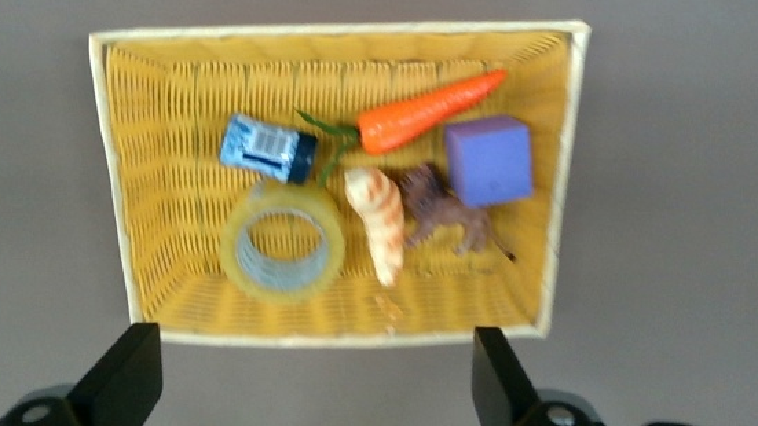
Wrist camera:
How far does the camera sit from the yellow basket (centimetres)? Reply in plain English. Along the camera's viewing axis, the yellow basket is 47.0 cm out.
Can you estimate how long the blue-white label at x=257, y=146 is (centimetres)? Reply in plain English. The length of the blue-white label at x=257, y=146 is about 6.0 cm.
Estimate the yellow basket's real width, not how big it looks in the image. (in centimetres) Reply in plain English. The yellow basket measures 37.9 cm across.
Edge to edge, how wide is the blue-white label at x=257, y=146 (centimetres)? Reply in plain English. The real-world width of the blue-white label at x=257, y=146 is close to 4.1 cm.
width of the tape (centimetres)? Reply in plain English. The span of the tape from edge to edge is 10.8 cm.
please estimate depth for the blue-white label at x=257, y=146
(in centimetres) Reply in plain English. The blue-white label at x=257, y=146 sits 45.0 cm from the camera.
